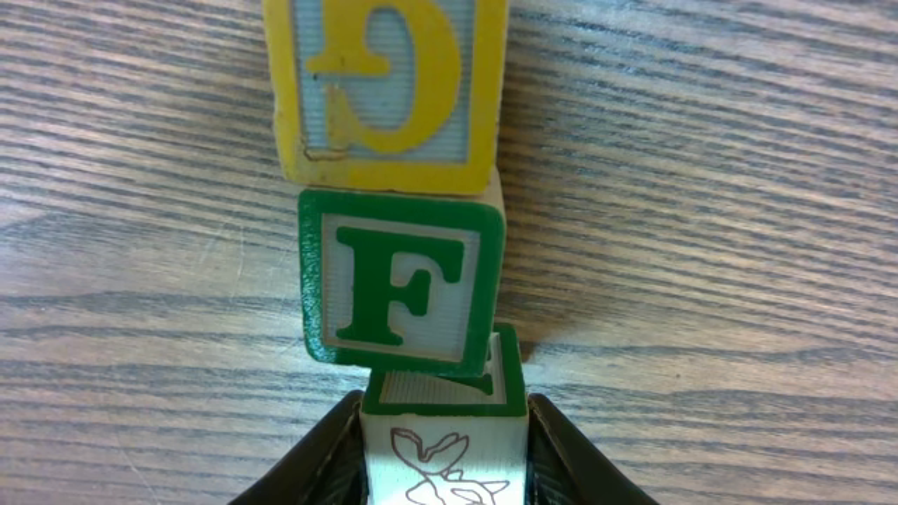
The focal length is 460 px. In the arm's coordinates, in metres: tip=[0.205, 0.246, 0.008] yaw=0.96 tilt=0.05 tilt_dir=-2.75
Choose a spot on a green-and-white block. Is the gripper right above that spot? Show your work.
Green-and-white block: pixel (446, 448)
Where the gripper would land: (444, 417)
Error right in the image ~ 0.002 m
Error up in the image ~ 0.005 m, ignoring height (the point only appears below the landing spot because of the viewpoint)
Image right, in the arm's axes = (cos(yaw), sin(yaw)) = (cos(0.96), sin(0.96)) = (0.574, 0.819)
Image up, in the arm's axes = (-sin(yaw), cos(yaw)) = (-0.819, 0.574)
Move = error right * image right + error up * image up = 0.002 * (0.574, 0.819) + 0.005 * (-0.819, 0.574) = (-0.003, 0.005) m
New position = tip + move = (0.205, 0.246) + (-0.003, 0.005) = (0.202, 0.251) m
Distance to move = sqrt((-0.003)**2 + 0.005**2) = 0.006 m
Lined up (within 0.02 m)? 0.006 < 0.02, so yes
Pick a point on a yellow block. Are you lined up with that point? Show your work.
Yellow block: pixel (386, 90)
Where the gripper would land: (444, 417)
Error right in the image ~ -0.006 m
Error up in the image ~ 0.065 m
Image right, in the arm's axes = (cos(yaw), sin(yaw)) = (cos(0.96), sin(0.96)) = (0.574, 0.819)
Image up, in the arm's axes = (-sin(yaw), cos(yaw)) = (-0.819, 0.574)
Move = error right * image right + error up * image up = -0.006 * (0.574, 0.819) + 0.065 * (-0.819, 0.574) = (-0.057, 0.032) m
New position = tip + move = (0.205, 0.246) + (-0.057, 0.032) = (0.148, 0.278) m
Distance to move = sqrt((-0.057)**2 + 0.032**2) = 0.065 m
Lined up (within 0.02 m)? 0.065 >= 0.02, so no
